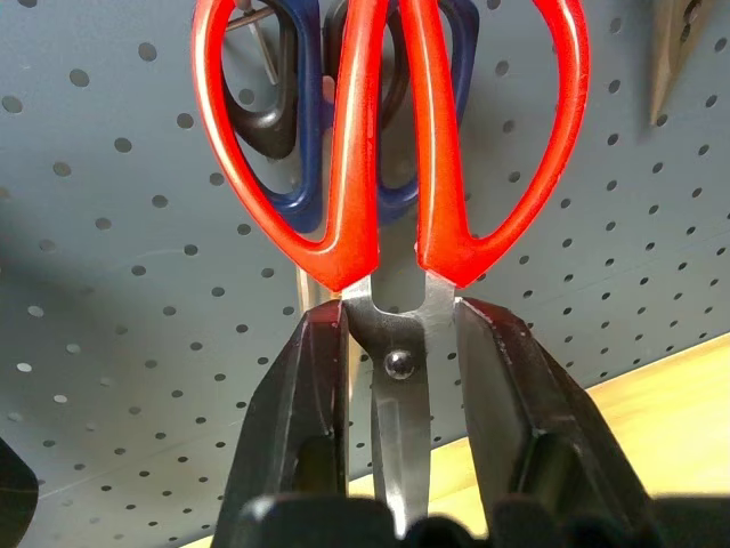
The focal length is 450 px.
> Please report the distance between the lens and the red-looped scissors at (436, 150).
(a) 65 millimeters
(b) 94 millimeters
b
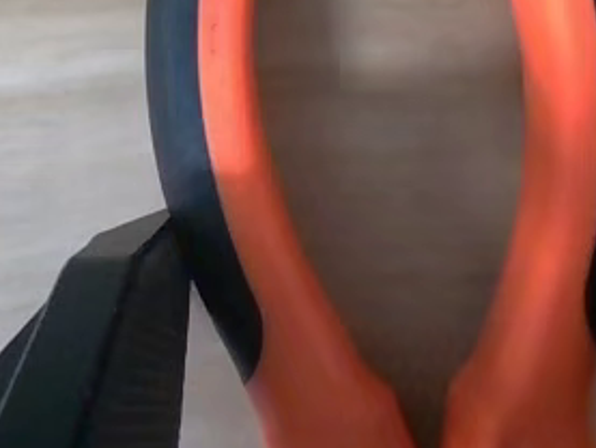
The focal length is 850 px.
> Please report the distance between the lens and the pliers at (558, 175).
(a) 94 millimeters
(b) 163 millimeters
a
